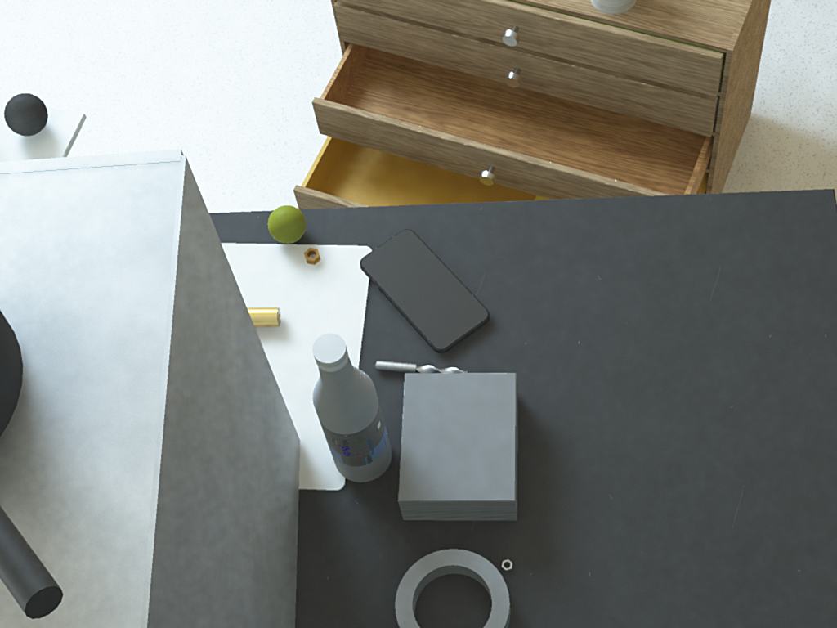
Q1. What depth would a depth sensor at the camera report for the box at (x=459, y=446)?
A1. Around 4.5 feet

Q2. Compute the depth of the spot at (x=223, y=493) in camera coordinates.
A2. Around 3.5 feet

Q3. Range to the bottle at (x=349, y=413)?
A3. Around 4.2 feet

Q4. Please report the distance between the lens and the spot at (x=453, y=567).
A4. Around 4.4 feet

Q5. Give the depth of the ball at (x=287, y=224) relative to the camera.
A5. Around 5.0 feet

